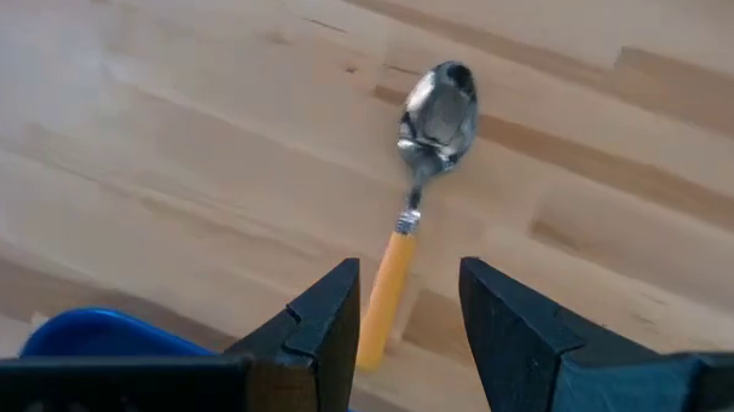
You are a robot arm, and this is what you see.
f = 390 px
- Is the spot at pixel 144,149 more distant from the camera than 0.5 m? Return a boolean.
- False
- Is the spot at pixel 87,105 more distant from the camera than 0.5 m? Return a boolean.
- False
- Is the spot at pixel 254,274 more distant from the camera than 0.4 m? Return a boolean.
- False
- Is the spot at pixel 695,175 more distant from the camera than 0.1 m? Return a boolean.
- True
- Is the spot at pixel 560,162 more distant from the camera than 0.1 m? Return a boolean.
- True
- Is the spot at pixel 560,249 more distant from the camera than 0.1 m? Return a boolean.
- True
